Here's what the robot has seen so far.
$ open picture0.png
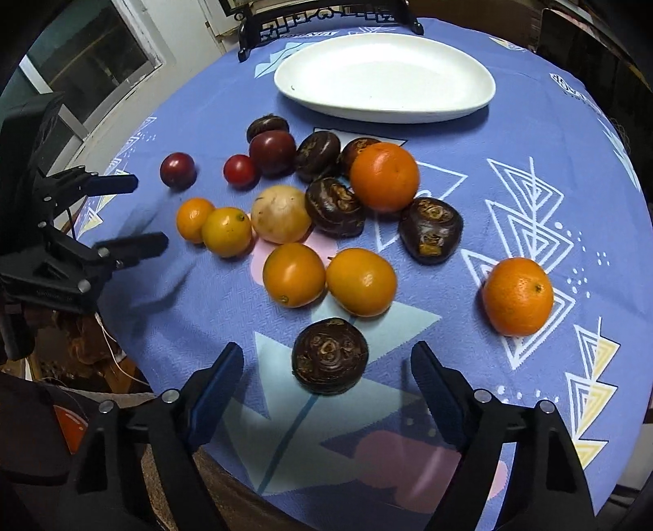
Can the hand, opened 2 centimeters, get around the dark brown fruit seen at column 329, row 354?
nope

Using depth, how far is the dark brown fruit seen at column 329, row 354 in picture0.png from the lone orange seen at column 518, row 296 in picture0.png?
10.3 centimeters

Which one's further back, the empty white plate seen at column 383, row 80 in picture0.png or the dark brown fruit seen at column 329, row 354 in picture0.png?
It would be the empty white plate.

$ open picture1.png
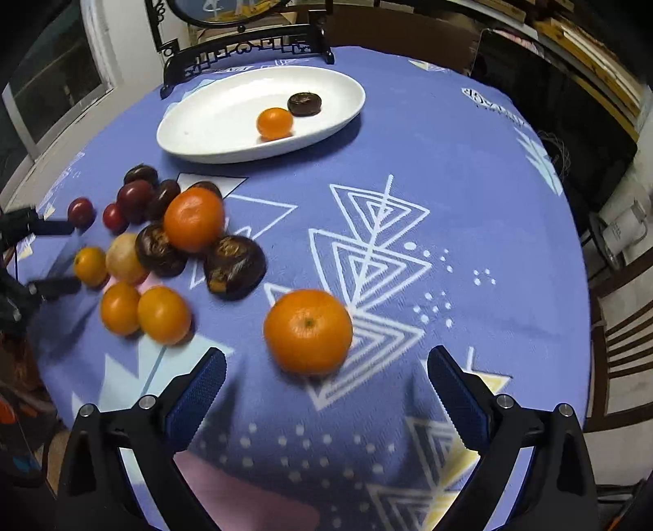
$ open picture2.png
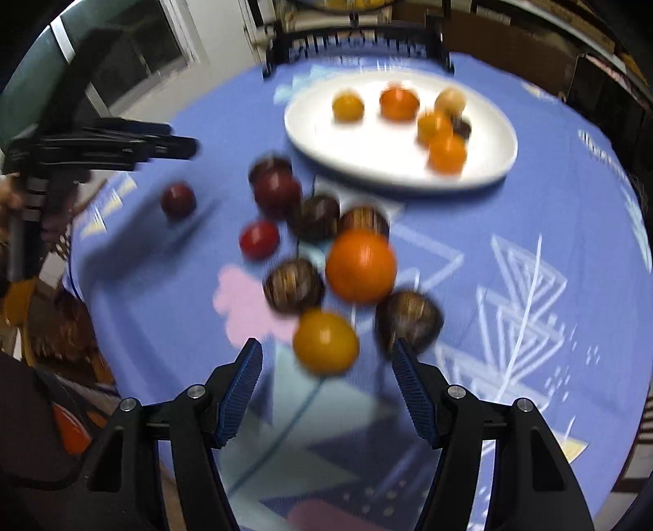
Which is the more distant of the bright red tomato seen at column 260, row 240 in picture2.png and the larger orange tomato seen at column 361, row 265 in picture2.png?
The bright red tomato is more distant.

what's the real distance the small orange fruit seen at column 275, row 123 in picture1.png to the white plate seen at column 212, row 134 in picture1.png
The distance is about 9.9 centimeters.

